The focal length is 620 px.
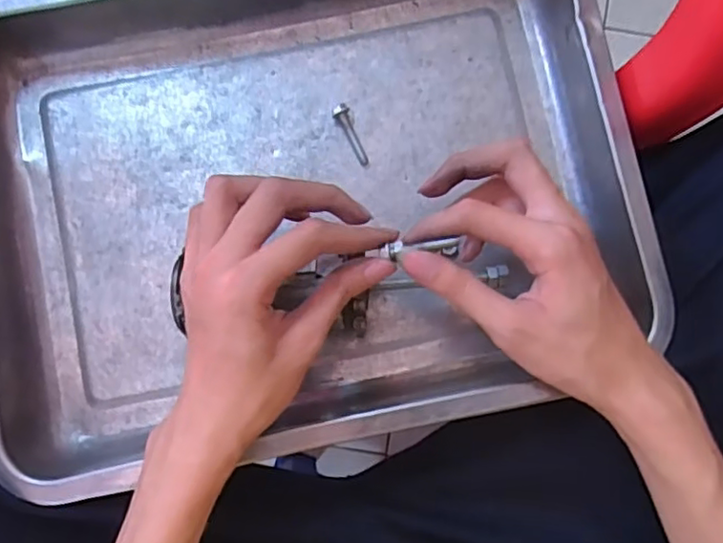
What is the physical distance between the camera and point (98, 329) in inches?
15.08

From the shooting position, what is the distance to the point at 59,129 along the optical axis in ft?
1.292

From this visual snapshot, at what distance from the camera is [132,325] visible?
38.4cm

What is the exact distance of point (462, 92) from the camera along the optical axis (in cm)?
40.3

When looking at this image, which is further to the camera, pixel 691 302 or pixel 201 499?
pixel 691 302

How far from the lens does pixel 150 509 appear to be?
29.3cm

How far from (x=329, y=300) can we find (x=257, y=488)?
6.04 inches

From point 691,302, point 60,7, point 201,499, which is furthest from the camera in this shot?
point 60,7

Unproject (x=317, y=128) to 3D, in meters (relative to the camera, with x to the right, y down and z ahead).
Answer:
(-0.029, -0.093, 0.402)

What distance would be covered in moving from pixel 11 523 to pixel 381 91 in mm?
343

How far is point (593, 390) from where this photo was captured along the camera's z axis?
295mm

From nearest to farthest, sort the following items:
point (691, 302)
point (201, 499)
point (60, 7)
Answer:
point (201, 499), point (691, 302), point (60, 7)

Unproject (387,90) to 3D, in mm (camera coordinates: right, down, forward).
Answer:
(17, -118, 405)

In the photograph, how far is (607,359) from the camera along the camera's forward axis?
292 millimetres

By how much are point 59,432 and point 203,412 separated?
13.0cm

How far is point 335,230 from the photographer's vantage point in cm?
29.2

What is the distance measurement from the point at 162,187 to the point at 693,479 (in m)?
0.336

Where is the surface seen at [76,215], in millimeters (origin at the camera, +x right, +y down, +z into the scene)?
(-181, -36, 390)

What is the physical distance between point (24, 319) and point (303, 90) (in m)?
0.224

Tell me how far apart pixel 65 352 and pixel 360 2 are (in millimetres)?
293

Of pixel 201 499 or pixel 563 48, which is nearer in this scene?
pixel 201 499

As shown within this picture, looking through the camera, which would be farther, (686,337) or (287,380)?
(686,337)

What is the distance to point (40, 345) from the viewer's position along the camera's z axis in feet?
1.226
